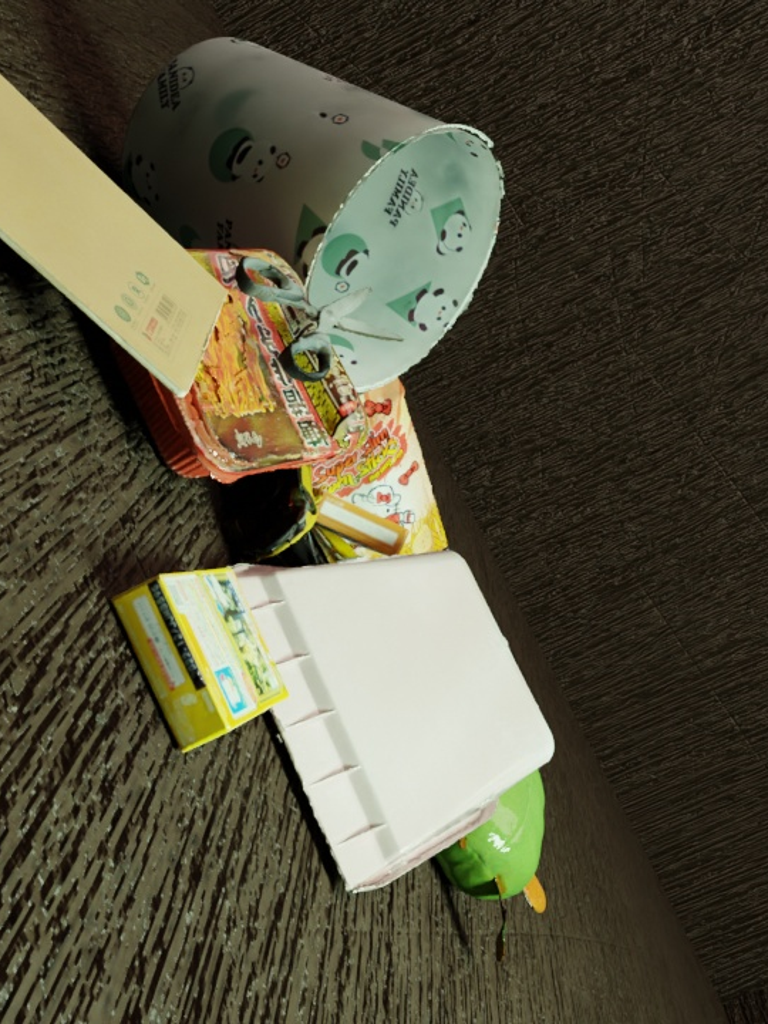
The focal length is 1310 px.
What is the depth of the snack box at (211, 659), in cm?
71.6
